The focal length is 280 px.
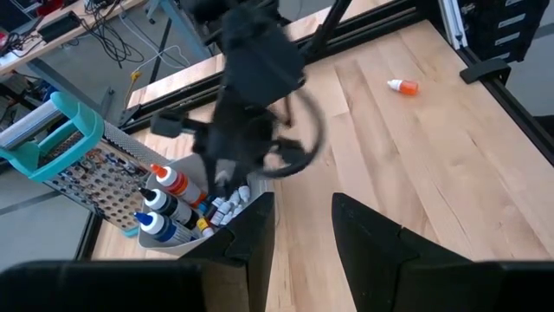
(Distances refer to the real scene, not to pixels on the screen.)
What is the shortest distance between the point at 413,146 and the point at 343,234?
1.183 feet

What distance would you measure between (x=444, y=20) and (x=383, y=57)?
11.1 cm

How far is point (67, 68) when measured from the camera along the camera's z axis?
370.5 centimetres

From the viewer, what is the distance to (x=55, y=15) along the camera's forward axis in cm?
184.1

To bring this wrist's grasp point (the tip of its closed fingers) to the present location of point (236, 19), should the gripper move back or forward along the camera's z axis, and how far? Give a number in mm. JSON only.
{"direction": "forward", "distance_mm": 102}

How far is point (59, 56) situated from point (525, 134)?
5322mm

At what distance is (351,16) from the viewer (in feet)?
1.988

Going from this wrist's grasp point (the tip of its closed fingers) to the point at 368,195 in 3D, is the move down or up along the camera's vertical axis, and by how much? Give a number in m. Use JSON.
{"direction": "down", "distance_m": 0.032}

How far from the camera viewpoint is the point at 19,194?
8.116ft

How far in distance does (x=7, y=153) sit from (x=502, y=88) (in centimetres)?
69.0

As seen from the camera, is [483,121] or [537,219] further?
[483,121]

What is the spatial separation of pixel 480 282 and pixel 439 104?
0.458 meters

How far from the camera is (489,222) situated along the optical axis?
1.047ft

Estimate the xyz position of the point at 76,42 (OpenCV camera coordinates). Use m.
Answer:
(-3.078, -1.769, 4.208)

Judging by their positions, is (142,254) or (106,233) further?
(106,233)

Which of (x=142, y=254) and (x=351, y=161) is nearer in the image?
(x=351, y=161)

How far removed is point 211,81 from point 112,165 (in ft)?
1.083

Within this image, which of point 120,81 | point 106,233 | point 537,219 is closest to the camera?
point 537,219

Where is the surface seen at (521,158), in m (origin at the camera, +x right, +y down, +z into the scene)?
(0.300, -0.001, 0.344)

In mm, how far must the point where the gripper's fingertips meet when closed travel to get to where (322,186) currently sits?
321

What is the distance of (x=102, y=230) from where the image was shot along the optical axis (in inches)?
21.65

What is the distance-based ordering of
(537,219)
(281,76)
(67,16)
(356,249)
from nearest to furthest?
(356,249) < (281,76) < (537,219) < (67,16)

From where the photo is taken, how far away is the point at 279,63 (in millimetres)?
223

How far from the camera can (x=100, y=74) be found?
3280mm

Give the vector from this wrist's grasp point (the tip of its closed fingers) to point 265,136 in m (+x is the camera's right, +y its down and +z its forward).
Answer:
(-0.024, -0.041, 0.171)

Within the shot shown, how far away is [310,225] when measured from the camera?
1.304 ft

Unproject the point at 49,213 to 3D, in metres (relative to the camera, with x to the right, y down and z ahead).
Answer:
(-1.779, 0.426, 2.147)
